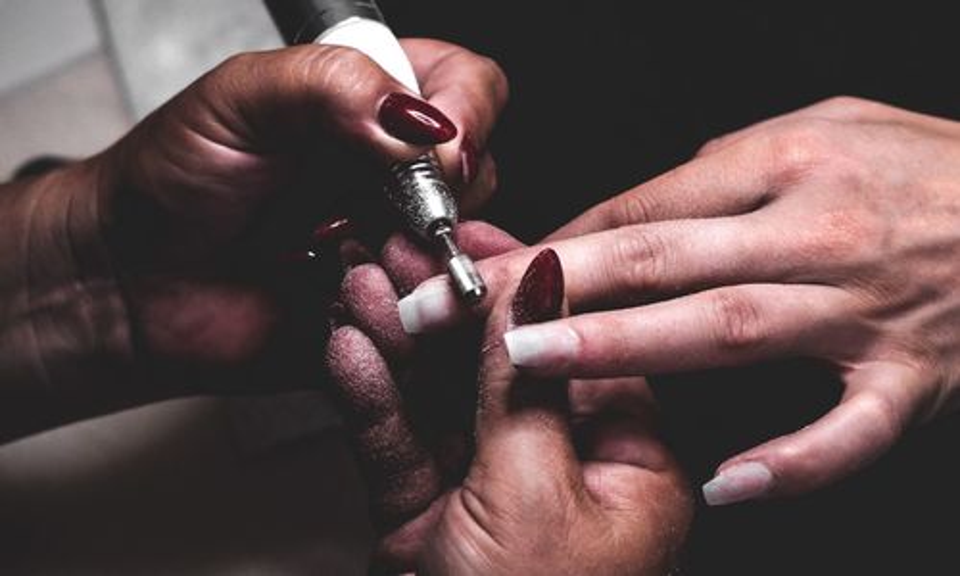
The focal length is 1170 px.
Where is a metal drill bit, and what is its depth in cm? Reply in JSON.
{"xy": [461, 267], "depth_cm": 25.1}
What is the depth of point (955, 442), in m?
0.34
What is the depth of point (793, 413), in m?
0.33
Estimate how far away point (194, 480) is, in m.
0.33
